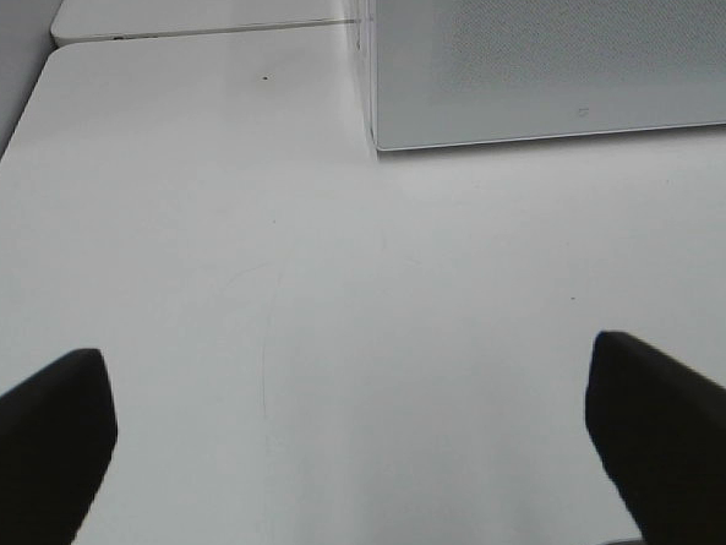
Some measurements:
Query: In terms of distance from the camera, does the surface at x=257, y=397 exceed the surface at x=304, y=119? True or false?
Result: false
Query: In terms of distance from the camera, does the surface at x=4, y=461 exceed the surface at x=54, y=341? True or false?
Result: false
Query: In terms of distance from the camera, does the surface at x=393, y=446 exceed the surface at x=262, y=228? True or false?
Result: false
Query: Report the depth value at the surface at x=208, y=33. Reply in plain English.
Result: Approximately 69.3 centimetres.
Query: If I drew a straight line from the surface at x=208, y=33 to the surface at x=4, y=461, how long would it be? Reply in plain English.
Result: Looks like 69.0 centimetres.
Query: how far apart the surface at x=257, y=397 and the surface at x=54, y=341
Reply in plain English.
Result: ~15.9 centimetres
